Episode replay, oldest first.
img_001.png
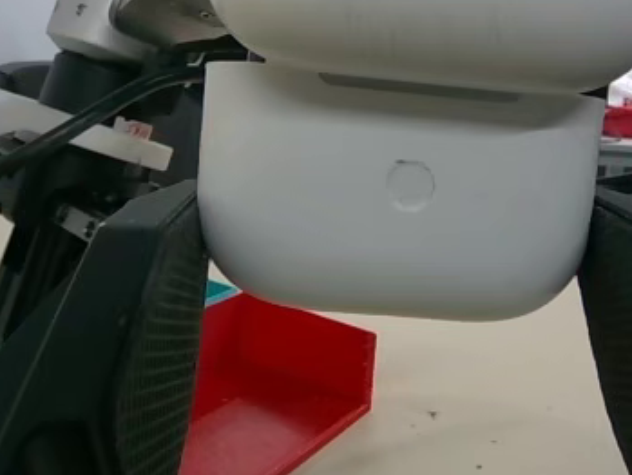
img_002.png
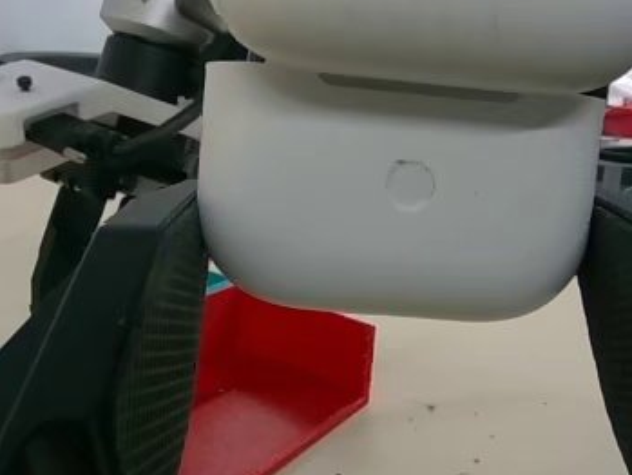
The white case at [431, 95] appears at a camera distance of 8.6 cm.
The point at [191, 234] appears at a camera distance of 9.0 cm.
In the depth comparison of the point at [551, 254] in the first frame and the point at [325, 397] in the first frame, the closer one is the point at [551, 254] in the first frame.
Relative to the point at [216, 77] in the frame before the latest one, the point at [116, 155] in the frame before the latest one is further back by 17.6 cm.
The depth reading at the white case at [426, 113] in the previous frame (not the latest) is 8.6 cm.
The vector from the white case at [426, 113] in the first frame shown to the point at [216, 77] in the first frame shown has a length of 2.7 cm.
